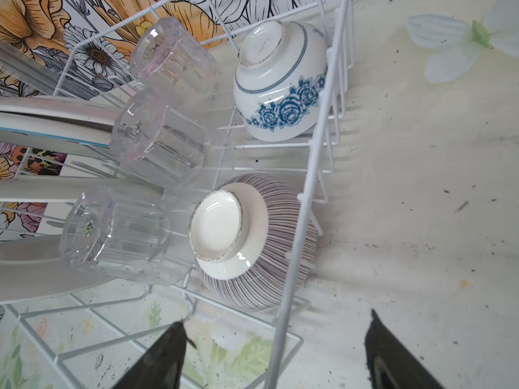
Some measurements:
* **the blue-and-white floral bowl at (283,64) target offset from the jaw tips (centimetres):** 0.9 to the right, 8.8 up, 16.5 forward
